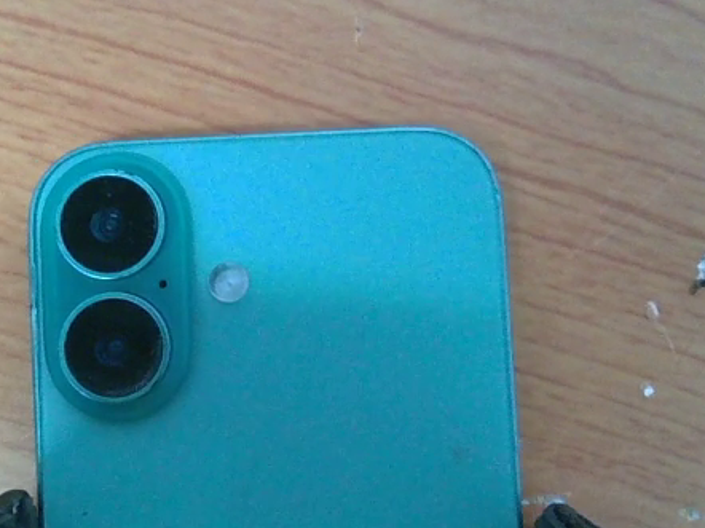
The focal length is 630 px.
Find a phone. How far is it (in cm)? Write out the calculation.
Position in the image: (278, 442)
Opposite edges: (38, 432), (514, 410)
Size in the image = √((514 − 38)² + (432 − 410)²) = 477 px
Real size ≈ 6.9 cm
Depth = focal length × real size / size in the image = 630 × 6.9 / 477 = 9.1 cm
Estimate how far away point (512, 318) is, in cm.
9.9
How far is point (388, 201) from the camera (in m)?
0.093
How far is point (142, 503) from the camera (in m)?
0.089
